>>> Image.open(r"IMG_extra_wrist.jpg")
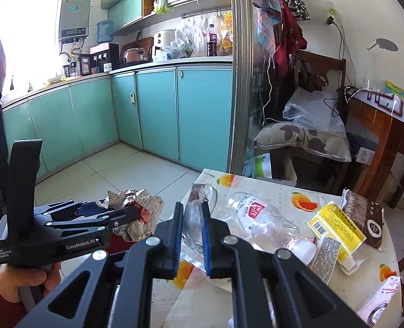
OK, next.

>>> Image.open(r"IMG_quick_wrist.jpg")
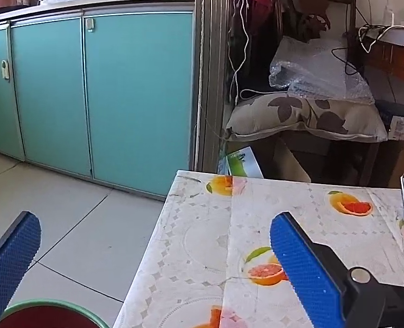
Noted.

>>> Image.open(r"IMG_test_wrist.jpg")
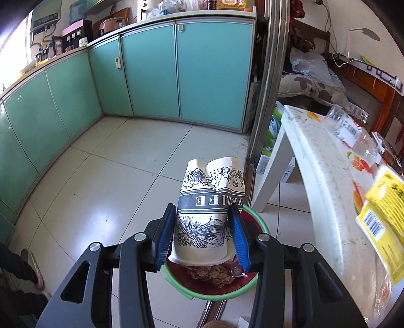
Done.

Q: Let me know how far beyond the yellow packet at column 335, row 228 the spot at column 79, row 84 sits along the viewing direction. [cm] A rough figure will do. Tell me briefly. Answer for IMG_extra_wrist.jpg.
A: Roughly 89 centimetres farther from the camera.
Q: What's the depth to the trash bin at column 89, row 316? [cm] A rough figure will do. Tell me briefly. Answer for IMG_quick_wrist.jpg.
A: 38 centimetres, roughly.
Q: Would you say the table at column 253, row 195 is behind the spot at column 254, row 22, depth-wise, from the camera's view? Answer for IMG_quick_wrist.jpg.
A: no
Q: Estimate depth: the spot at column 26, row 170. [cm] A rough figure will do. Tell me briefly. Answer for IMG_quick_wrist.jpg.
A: 120 centimetres from the camera.
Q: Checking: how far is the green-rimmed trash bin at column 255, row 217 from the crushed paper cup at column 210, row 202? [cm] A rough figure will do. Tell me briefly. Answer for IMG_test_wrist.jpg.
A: Close to 27 centimetres.
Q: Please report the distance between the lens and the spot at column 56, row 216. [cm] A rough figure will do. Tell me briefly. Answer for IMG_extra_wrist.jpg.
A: Approximately 14 centimetres.
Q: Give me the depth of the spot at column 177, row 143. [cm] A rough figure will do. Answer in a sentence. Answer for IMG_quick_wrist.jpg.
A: That's 97 centimetres.
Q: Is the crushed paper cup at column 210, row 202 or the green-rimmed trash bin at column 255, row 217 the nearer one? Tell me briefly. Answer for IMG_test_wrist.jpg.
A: The crushed paper cup.
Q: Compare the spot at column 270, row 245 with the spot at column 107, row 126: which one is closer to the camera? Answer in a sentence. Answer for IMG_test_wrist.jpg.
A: The spot at column 270, row 245 is closer.
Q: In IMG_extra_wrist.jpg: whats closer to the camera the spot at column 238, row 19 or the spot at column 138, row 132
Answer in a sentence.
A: The spot at column 238, row 19 is the nearer one.
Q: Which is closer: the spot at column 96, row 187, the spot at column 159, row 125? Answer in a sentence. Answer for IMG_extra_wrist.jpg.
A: The spot at column 96, row 187 is closer.
